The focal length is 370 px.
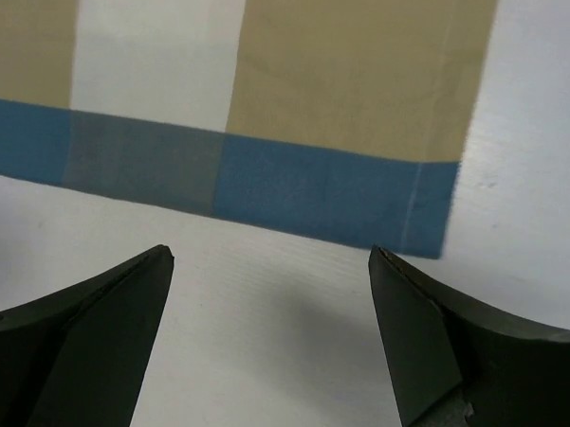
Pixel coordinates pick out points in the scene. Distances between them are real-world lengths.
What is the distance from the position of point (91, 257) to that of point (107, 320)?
0.235 m

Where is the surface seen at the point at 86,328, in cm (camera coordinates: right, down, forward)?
(-4.7, 2.7, 8.7)

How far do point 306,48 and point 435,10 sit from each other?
0.080 metres

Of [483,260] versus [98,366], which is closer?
[98,366]

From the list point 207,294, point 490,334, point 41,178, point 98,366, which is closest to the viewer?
point 490,334

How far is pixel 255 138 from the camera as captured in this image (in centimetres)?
25.5

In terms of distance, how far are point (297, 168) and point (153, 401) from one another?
214 millimetres

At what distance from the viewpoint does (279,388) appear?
256 millimetres

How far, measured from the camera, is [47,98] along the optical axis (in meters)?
0.312

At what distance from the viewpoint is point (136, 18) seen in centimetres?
28.3

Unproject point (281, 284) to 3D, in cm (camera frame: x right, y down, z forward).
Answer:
(-0.3, 4.9, 25.4)

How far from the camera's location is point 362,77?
233 millimetres

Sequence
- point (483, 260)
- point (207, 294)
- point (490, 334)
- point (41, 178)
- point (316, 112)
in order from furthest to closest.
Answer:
point (41, 178)
point (207, 294)
point (316, 112)
point (483, 260)
point (490, 334)

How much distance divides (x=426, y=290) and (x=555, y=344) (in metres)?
0.050

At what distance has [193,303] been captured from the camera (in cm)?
27.5

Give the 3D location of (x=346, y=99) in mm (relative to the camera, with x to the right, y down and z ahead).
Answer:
(39, -72, 236)

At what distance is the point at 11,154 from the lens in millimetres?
327

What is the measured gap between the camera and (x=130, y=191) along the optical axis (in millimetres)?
288

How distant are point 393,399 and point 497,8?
24.3cm

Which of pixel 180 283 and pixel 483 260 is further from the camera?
pixel 180 283

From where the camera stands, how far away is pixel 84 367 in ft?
0.284

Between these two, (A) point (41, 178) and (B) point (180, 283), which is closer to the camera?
(B) point (180, 283)

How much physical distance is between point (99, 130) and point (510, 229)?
0.301 m
